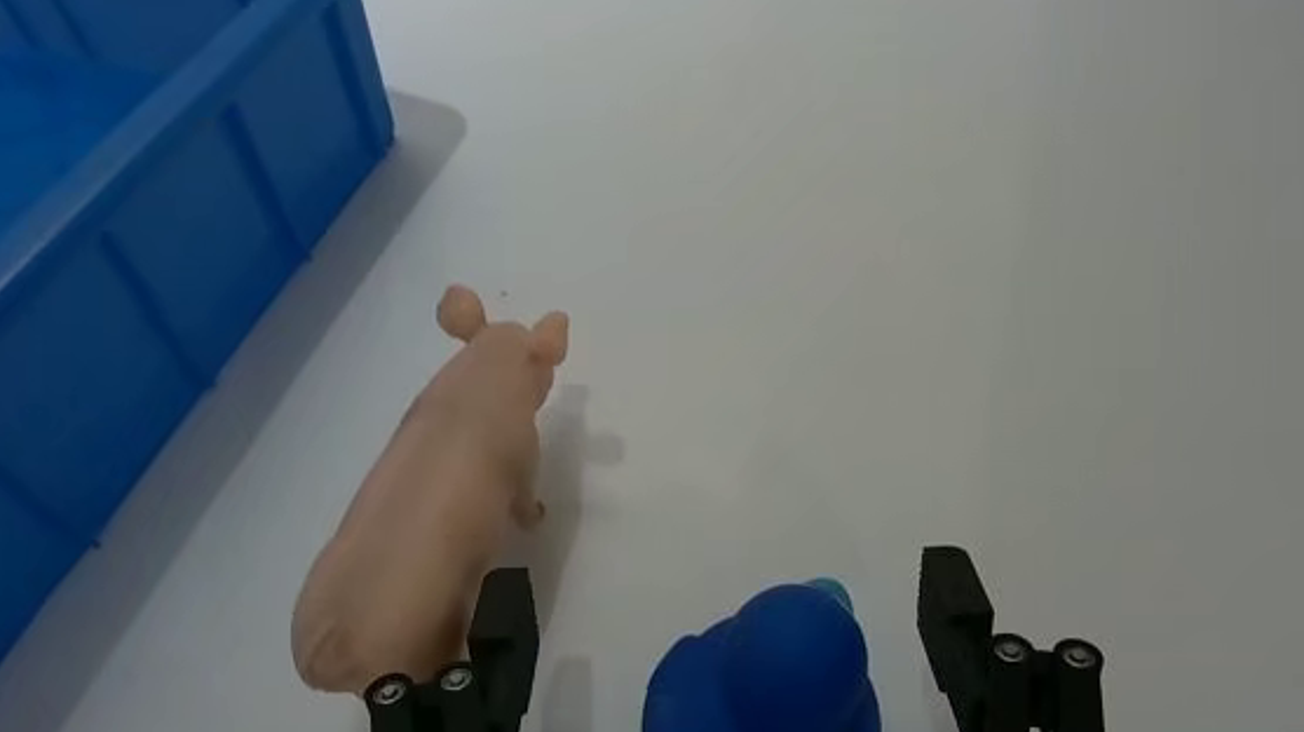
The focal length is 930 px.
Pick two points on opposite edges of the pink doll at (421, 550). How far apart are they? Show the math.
Actual size ≈ 8.2 cm
Endpoints: (353, 692), (530, 324)
Apparent size = √((530 − 353)² + (692 − 324)²) = 408 px
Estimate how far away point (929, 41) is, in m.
0.343
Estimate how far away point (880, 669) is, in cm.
19.8
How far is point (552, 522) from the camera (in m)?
0.218
